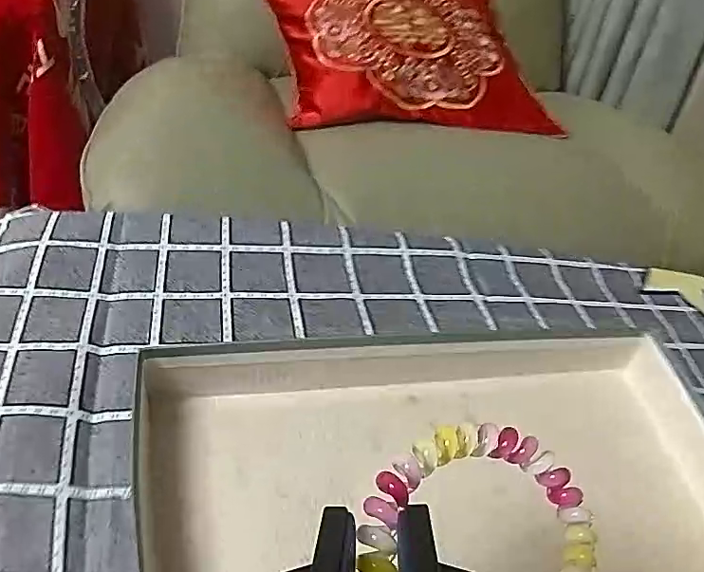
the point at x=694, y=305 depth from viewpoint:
16.9 in
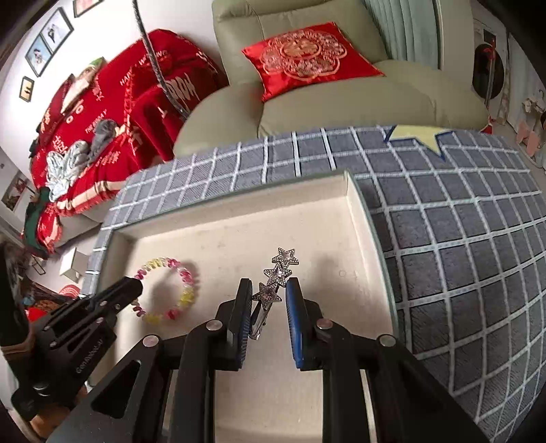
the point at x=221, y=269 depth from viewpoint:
7.3 in
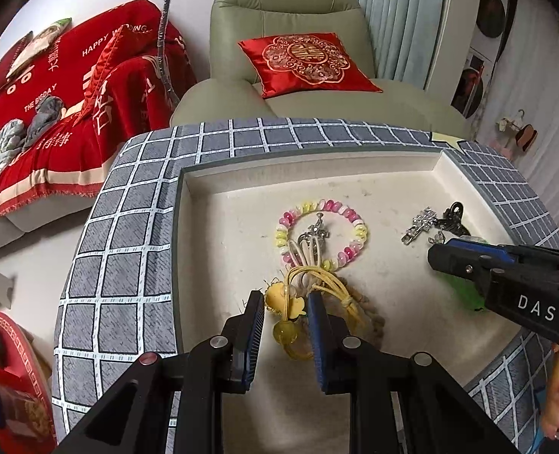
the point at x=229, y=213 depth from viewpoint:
7.4 in
